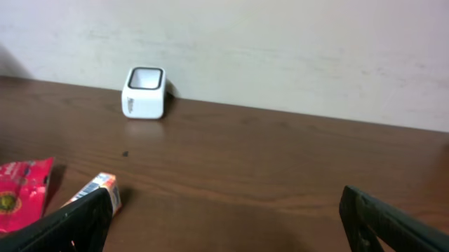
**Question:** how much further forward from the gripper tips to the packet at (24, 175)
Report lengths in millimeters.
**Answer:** Approx. 166 mm

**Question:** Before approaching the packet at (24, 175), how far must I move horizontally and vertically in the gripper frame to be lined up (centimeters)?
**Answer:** Left by 25.9 cm, then down by 11.0 cm

